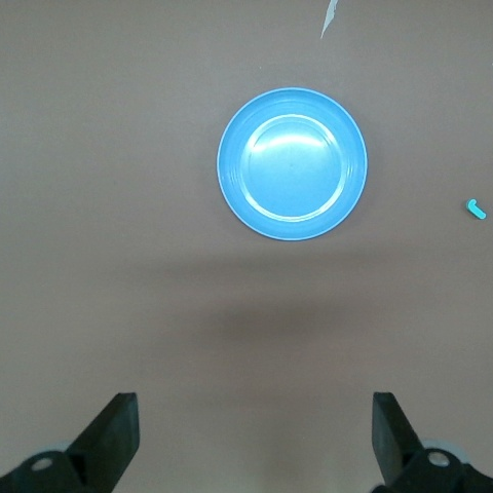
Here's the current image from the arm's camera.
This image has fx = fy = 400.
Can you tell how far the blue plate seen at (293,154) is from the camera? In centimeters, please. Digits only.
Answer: 54
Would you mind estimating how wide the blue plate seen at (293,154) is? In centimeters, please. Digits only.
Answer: 20
